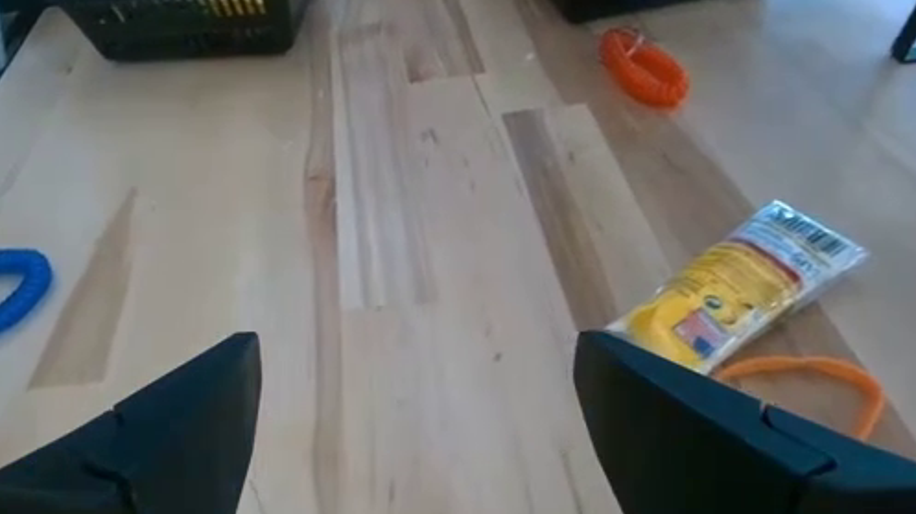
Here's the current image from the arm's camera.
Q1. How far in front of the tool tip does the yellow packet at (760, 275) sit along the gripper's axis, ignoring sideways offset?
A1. The yellow packet at (760, 275): 9.1 cm.

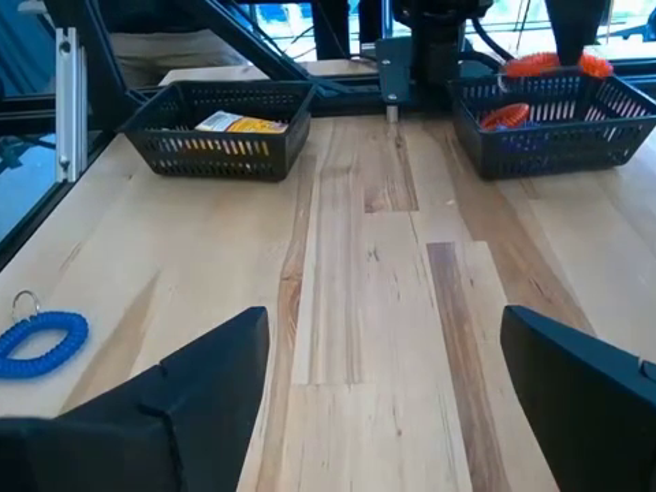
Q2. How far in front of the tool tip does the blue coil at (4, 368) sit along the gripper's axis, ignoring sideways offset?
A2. The blue coil at (4, 368): 11.4 cm.

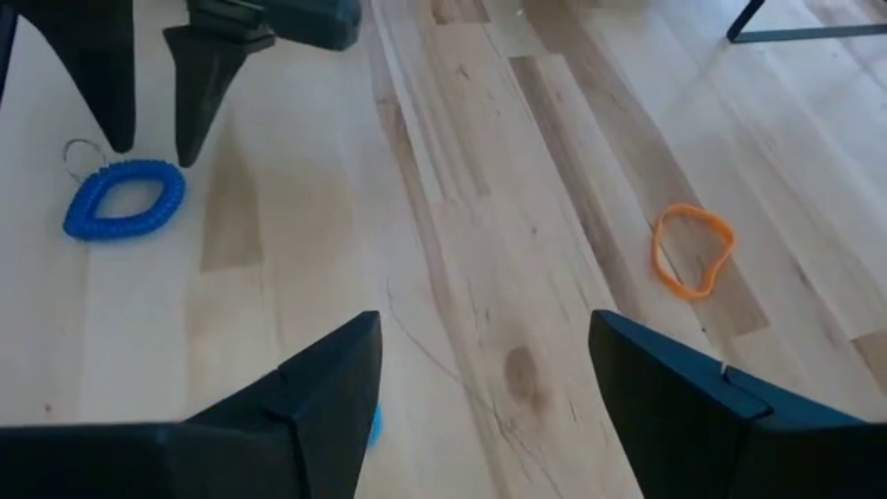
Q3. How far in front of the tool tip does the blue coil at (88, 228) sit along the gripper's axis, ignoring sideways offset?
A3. The blue coil at (88, 228): 11.5 cm.

